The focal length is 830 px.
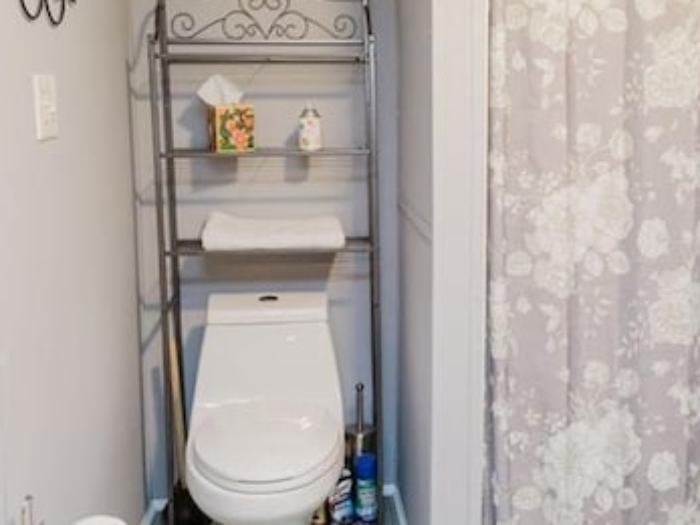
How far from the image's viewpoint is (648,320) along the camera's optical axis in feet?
7.19

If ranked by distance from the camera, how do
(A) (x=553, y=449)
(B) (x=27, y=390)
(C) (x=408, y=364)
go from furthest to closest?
(C) (x=408, y=364), (A) (x=553, y=449), (B) (x=27, y=390)

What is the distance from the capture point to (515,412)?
2219mm

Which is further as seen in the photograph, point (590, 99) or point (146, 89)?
point (146, 89)

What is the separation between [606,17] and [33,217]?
1436 millimetres

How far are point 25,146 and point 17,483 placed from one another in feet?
2.17

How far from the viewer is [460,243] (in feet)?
6.80

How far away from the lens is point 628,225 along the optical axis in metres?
2.14

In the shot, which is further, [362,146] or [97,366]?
[362,146]

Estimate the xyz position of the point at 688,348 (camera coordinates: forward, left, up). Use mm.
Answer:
(2213, -937, -239)

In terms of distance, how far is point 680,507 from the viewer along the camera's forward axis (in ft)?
7.56

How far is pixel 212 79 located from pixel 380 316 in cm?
95

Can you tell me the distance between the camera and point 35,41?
1836 millimetres

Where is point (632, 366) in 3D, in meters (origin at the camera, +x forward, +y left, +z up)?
(2.22, -0.77, -0.29)

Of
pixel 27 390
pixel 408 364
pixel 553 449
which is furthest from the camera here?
pixel 408 364

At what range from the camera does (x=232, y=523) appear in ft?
7.14

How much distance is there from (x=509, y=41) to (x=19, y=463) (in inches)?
56.8

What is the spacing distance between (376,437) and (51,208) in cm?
139

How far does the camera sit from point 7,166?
1668mm

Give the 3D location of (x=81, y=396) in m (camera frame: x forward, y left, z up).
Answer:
(2.16, 0.65, -0.33)

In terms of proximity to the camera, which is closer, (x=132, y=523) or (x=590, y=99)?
(x=590, y=99)

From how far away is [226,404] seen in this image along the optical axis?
2.59m

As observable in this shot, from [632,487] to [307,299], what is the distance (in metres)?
1.13
